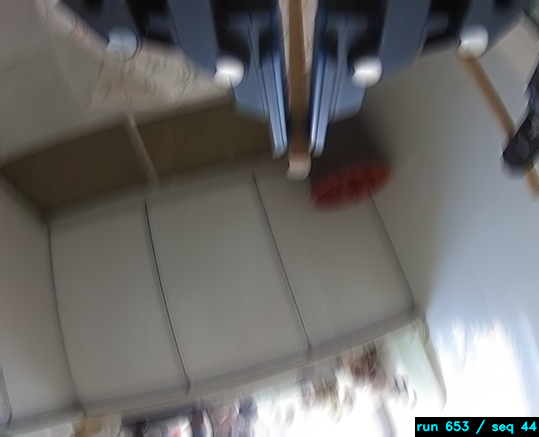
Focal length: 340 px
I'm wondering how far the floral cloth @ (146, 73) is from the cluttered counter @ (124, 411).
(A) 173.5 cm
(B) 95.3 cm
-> (B) 95.3 cm
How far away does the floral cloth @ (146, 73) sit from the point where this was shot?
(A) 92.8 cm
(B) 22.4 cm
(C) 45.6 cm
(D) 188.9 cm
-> (C) 45.6 cm
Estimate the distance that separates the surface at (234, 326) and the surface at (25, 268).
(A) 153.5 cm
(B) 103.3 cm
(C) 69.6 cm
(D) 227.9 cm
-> (C) 69.6 cm
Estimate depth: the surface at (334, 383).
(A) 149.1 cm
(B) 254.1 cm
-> (A) 149.1 cm
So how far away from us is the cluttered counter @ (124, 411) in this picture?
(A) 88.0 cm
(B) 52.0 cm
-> (A) 88.0 cm
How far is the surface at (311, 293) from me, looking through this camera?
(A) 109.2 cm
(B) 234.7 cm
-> (A) 109.2 cm
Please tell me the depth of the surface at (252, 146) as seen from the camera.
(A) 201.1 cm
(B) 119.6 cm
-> (B) 119.6 cm
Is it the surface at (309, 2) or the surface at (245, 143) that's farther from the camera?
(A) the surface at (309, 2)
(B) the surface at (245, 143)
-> (B) the surface at (245, 143)
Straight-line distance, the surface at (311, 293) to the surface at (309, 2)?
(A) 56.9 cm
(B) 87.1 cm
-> (B) 87.1 cm
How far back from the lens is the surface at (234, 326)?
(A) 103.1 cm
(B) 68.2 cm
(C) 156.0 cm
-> (A) 103.1 cm
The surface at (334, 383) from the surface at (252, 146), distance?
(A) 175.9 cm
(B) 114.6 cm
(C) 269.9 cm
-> (B) 114.6 cm
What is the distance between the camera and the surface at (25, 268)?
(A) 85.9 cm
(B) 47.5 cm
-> (A) 85.9 cm
